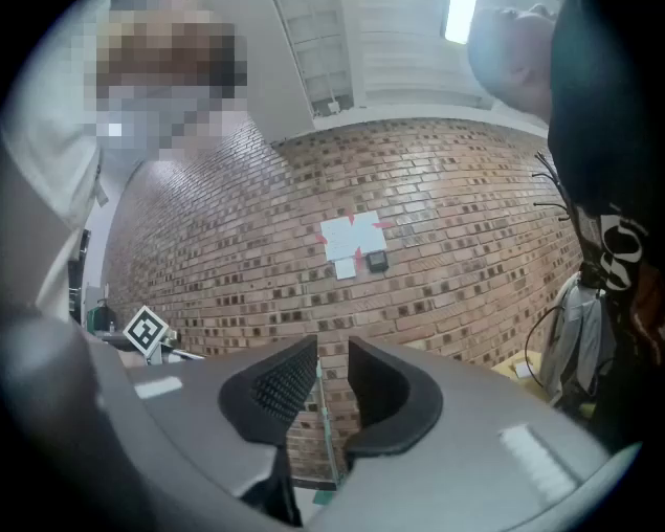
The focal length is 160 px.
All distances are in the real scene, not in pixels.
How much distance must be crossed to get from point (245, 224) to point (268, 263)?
32.7cm

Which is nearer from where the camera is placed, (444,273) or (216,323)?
(444,273)

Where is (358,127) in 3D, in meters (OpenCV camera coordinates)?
(0.195, -1.022, 0.924)

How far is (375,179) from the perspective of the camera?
32.20 inches

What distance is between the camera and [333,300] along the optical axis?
736mm

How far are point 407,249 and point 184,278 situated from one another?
4.900ft

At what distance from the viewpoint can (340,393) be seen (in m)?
0.65

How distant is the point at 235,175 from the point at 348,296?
1.24 metres

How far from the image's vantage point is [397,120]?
0.89m

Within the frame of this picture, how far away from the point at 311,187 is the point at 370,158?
41.4 cm

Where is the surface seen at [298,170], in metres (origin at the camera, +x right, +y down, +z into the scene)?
(-0.219, -0.622, 0.917)

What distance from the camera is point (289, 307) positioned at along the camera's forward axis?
0.76 m

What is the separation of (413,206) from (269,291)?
2.894 feet

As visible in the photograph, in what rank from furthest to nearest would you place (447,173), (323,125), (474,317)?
(323,125) → (447,173) → (474,317)

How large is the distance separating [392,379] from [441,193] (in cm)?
100.8

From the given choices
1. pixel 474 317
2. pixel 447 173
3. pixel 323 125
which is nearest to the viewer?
pixel 474 317

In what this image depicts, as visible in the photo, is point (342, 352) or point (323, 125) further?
point (323, 125)

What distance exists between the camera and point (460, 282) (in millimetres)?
648

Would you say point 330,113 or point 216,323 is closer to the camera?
point 216,323

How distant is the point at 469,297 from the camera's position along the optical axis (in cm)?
62.5

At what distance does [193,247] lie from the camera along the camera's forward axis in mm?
964

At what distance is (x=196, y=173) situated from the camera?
1.17 meters

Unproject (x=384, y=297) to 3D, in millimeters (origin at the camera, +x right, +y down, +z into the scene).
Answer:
(240, 147, 700)
